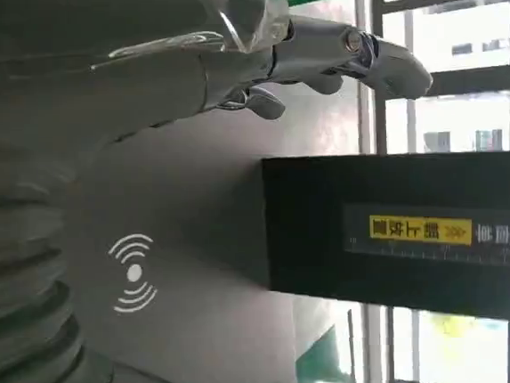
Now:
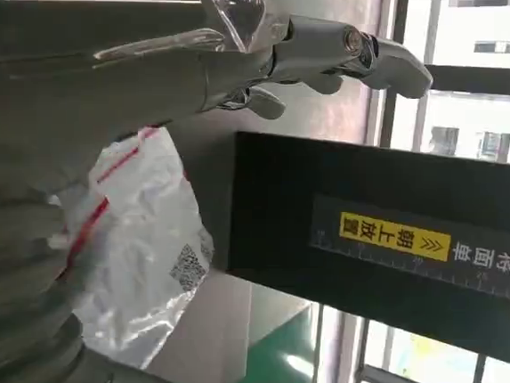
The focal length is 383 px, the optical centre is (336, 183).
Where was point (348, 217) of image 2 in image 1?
[376, 219]
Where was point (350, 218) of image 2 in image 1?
[378, 220]
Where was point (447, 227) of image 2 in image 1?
[466, 213]
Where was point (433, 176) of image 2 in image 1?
[447, 171]
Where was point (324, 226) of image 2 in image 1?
[354, 232]
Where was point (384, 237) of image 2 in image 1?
[411, 232]
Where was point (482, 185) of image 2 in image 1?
[492, 171]
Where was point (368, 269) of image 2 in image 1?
[401, 263]
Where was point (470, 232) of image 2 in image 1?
[487, 215]
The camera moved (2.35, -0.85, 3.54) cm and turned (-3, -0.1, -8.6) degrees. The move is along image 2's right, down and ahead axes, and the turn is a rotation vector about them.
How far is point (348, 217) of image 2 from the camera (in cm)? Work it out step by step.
Same point in image 1: (376, 219)
Lens distortion: small
Corrected for the turn = (376, 219) rotated by (3, 0.1, 8.6) degrees = (372, 205)
Parallax in x = 372 − 348 = 24 px
Pixels from centre = 372 − 336 = 36 px
Depth = (focal length × move right − pixels from centre × move ahead) / parallax = (383 × 2.35 − 36 × 3.54) / 24 = (900.05 − 127.44) / 24 = 772.61 / 24 = 32.2 cm
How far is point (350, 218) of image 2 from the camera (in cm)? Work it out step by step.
Same point in image 1: (378, 220)
Lens distortion: small
Corrected for the turn = (378, 220) rotated by (3, 0.1, 8.6) degrees = (374, 206)
Parallax in x = 374 − 350 = 24 px
Pixels from centre = 374 − 336 = 38 px
Depth = (focal length × move right − pixels from centre × move ahead) / parallax = (383 × 2.35 − 38 × 3.54) / 24 = (900.05 − 134.52) / 24 = 765.53 / 24 = 31.9 cm
